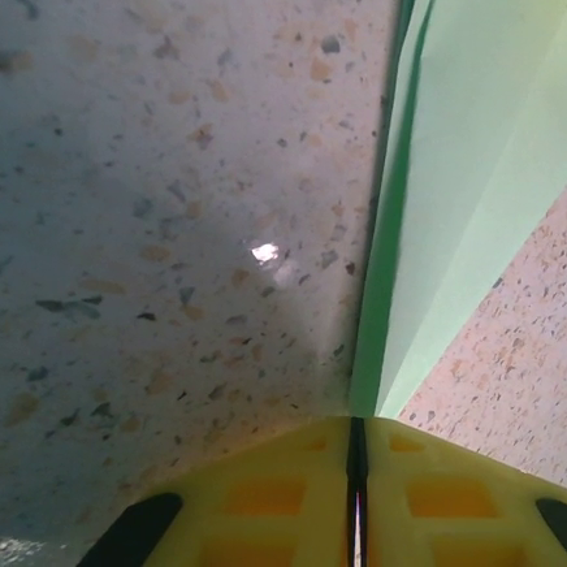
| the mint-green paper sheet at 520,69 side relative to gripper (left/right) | right |
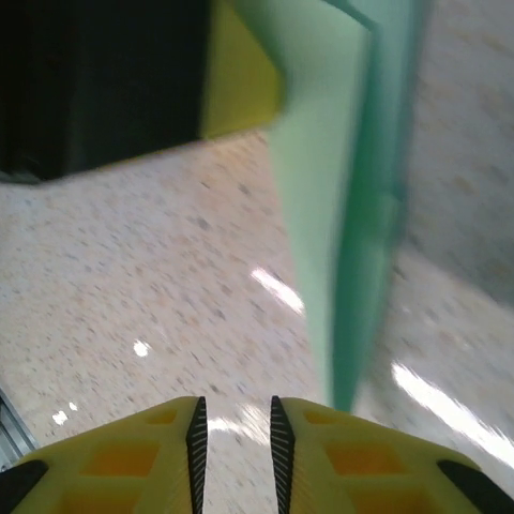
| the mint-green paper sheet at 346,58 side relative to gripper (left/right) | right |
